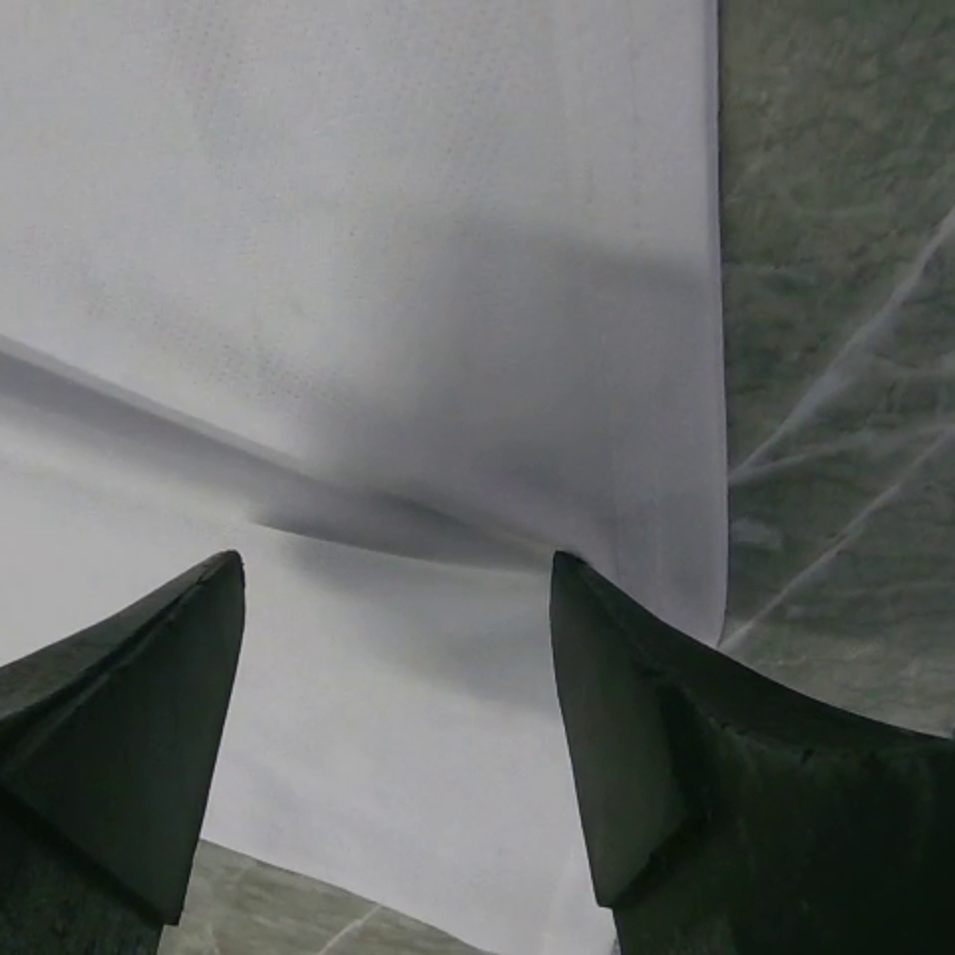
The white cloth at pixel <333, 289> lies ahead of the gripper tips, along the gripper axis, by 2.5cm.
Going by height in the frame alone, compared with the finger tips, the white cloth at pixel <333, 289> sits higher.
